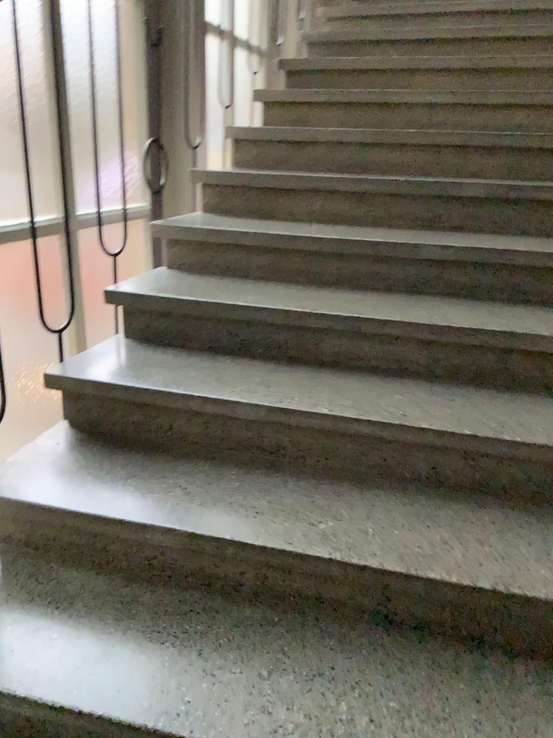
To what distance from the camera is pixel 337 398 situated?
1489 mm

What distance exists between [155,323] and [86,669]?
983mm

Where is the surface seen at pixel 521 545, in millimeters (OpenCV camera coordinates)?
(484, 362, 1201)

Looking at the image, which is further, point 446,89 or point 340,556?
point 446,89

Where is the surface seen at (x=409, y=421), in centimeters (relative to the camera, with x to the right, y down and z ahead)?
(30, 14, 139)

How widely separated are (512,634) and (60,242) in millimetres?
1640

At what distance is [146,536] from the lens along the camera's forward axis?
1276mm

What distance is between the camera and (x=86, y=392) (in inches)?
62.5

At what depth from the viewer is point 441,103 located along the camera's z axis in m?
2.55

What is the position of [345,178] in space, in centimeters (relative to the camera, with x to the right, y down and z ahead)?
(26, -68, 230)

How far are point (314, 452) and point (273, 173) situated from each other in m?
1.25

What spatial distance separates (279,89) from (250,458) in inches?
81.8

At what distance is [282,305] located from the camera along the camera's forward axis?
171 centimetres

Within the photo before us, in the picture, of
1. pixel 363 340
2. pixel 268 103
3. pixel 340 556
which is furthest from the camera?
pixel 268 103

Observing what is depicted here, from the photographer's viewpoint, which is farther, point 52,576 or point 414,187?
point 414,187

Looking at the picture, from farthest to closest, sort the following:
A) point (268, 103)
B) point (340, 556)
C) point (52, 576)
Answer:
point (268, 103)
point (52, 576)
point (340, 556)

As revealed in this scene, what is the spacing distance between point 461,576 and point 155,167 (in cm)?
164

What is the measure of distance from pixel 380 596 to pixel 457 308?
2.78 ft

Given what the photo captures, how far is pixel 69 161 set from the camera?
5.49 feet

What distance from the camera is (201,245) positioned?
204 cm

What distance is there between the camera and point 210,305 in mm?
1737

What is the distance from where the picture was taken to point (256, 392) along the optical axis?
4.95 feet
